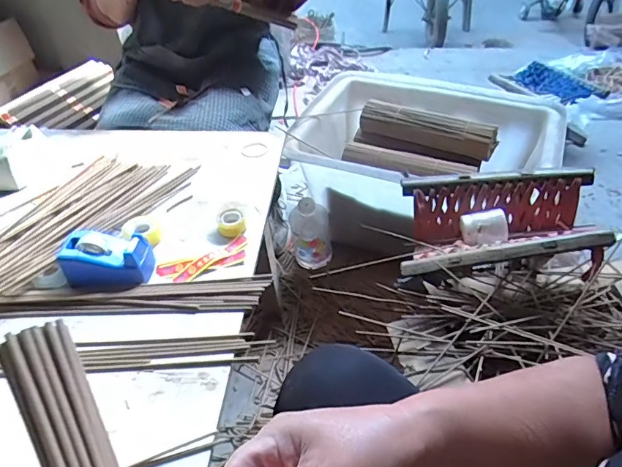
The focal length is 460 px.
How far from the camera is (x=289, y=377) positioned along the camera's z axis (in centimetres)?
47.4

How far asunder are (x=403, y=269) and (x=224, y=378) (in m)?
0.382

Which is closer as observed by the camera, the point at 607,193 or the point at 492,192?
the point at 492,192

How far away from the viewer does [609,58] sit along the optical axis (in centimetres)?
181.6

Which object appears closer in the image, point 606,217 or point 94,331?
point 94,331

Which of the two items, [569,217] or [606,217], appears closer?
[569,217]

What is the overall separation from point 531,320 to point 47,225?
0.723 metres

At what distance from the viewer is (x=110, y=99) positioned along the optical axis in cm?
97.5

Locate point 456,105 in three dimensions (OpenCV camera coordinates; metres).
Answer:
(0.355, -0.314, 1.127)

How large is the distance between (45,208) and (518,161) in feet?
3.461

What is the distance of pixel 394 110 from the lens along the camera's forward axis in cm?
111.9

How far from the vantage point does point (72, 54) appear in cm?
197.2

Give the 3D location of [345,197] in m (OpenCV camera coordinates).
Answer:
(0.076, -0.081, 1.033)

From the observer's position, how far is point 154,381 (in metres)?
0.471

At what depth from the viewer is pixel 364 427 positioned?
251 millimetres

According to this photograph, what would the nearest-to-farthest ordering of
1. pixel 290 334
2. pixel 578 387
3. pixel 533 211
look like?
pixel 578 387 < pixel 533 211 < pixel 290 334

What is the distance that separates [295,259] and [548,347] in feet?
2.045

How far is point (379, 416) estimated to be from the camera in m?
0.260

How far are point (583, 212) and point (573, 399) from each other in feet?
3.688

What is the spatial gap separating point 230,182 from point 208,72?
441 millimetres

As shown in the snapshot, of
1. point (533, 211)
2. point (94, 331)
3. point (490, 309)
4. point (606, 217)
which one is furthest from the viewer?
point (606, 217)

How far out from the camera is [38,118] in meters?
1.114

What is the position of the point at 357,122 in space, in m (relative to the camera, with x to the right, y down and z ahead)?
(0.118, -0.281, 1.167)
